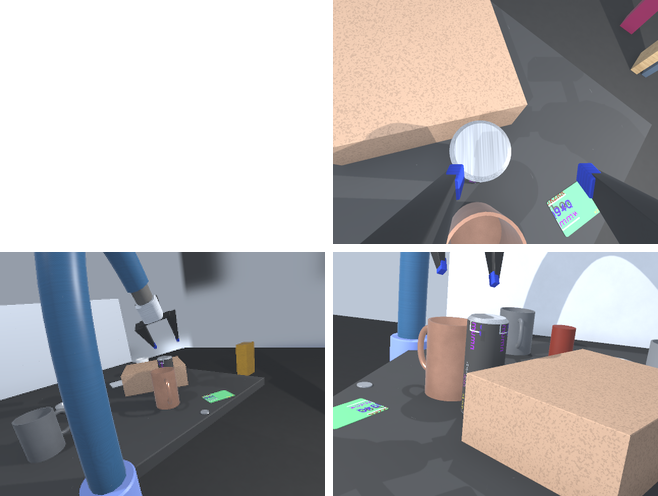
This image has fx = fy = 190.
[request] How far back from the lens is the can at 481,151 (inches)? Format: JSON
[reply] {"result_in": 6.4}
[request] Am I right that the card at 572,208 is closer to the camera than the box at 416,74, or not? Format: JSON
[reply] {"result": false}
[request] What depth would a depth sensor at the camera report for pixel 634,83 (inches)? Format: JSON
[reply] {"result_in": 56.0}
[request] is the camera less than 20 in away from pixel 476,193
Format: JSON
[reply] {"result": true}
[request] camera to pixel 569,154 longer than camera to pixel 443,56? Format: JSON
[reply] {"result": true}
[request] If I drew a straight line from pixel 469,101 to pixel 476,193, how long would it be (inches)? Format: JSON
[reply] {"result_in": 5.3}
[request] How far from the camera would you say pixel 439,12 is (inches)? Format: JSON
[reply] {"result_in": 10.3}
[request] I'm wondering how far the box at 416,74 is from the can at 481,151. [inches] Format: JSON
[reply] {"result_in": 5.2}
